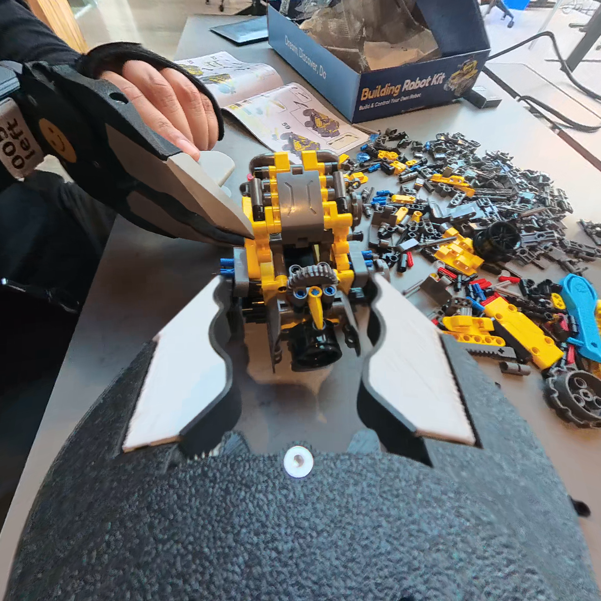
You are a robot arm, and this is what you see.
Prompt: What's nearer the camera in this picture, the surface at 403,26 or the yellow model at 294,234?
(a) the yellow model at 294,234
(b) the surface at 403,26
Response: (a) the yellow model at 294,234

Prompt: Which one is deeper in the image, the surface at 47,182 or the surface at 76,562?
(a) the surface at 76,562
(b) the surface at 47,182
Response: (b) the surface at 47,182

Prompt: Which is farther out, the surface at 79,209 or the surface at 568,388?
(a) the surface at 79,209
(b) the surface at 568,388
Response: (a) the surface at 79,209

Prompt: Find which of the surface at 89,108 and the surface at 405,131 lies farther from the camera.
(a) the surface at 405,131
(b) the surface at 89,108
Response: (a) the surface at 405,131

Prompt: How far off is the surface at 89,108 from the yellow model at 294,234?
(a) 23.9 cm
(b) 13.3 cm
Response: (b) 13.3 cm

